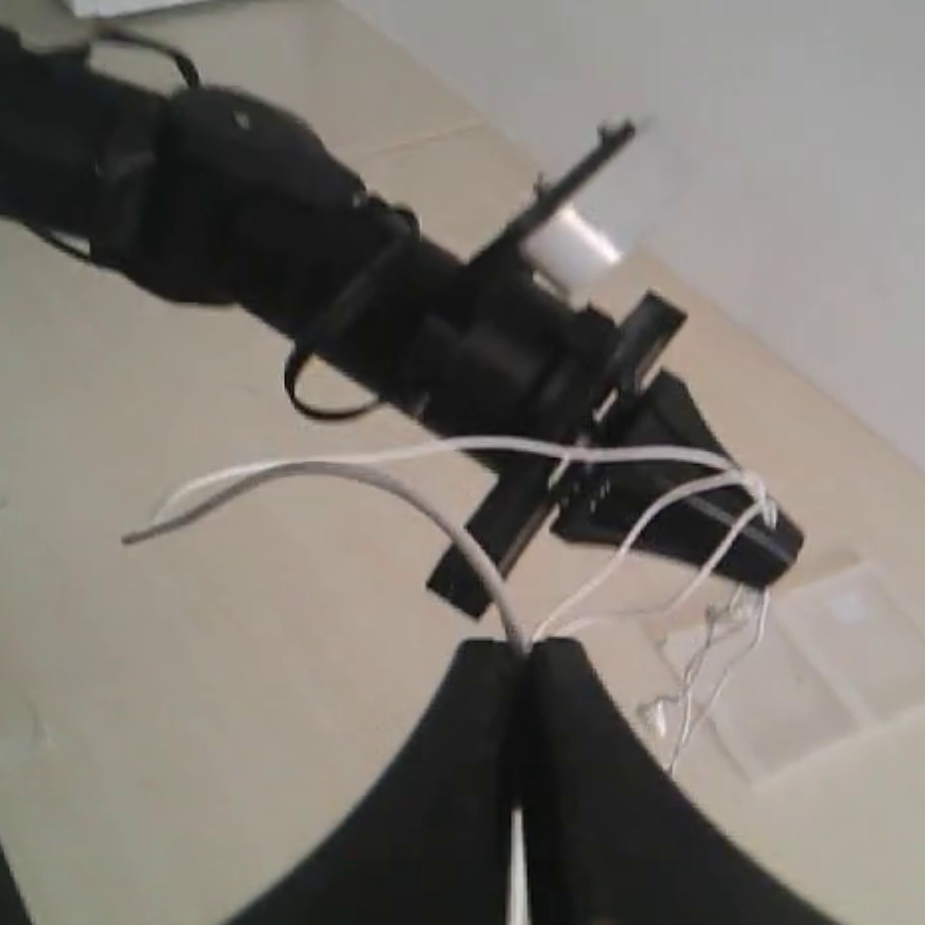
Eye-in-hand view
will need to grip the case at 856,657, how wide is it Answer: ~102 millimetres
What's the distance to the case at 856,657 from the camera position? Answer: ~694 millimetres
